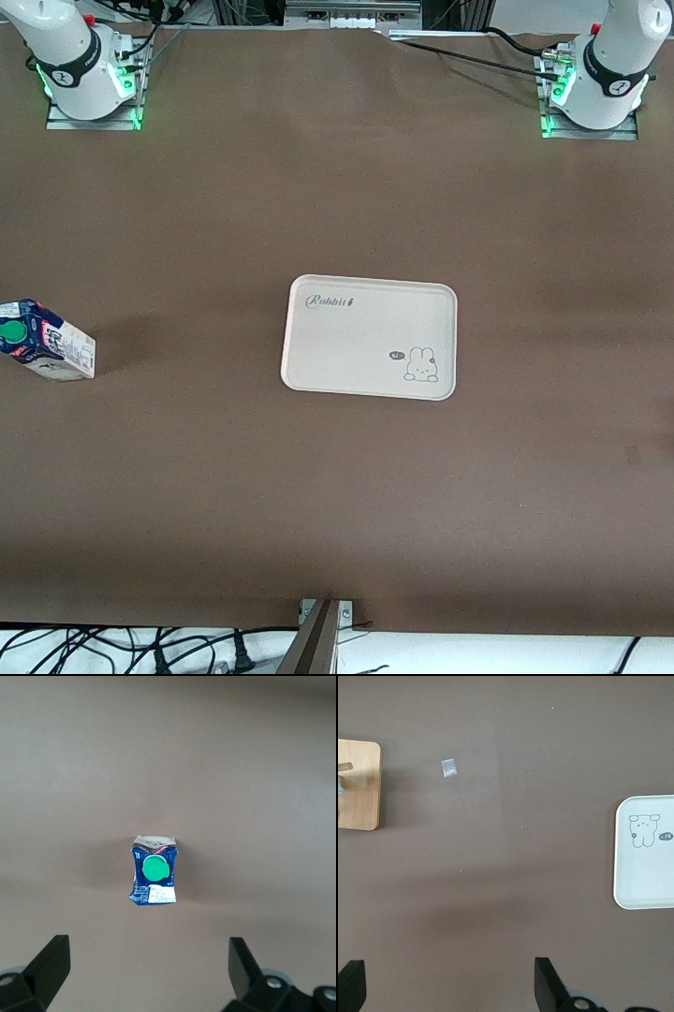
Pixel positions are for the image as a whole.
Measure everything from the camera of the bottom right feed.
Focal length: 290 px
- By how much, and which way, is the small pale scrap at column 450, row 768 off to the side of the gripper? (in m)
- left: 0.027 meters
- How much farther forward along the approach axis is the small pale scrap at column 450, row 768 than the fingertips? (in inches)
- 15.2 inches
